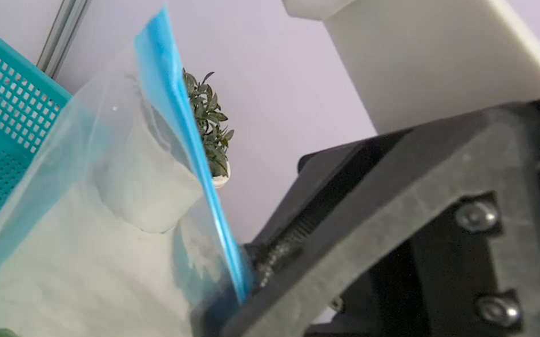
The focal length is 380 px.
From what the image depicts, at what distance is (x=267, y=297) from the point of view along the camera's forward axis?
0.09 m

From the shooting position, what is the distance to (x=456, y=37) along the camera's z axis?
121 millimetres

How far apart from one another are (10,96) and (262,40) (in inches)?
14.99

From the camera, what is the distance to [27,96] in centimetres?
46.4

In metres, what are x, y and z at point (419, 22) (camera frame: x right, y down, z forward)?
(0.037, -0.036, 0.122)

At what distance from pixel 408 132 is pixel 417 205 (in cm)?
3.3

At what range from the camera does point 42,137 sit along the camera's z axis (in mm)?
479

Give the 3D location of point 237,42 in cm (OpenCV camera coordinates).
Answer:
(-5.7, -18.4, 63.3)

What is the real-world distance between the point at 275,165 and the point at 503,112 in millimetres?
577

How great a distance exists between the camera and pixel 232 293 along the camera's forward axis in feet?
0.33

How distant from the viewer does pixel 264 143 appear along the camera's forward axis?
2.208ft

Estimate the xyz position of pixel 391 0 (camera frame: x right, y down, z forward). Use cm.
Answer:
(3.0, -4.2, 12.1)

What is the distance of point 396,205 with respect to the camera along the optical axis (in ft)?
0.32

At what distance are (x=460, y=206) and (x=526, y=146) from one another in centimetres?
1.7

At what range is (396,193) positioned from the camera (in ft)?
0.33

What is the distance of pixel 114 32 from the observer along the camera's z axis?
2.120 ft
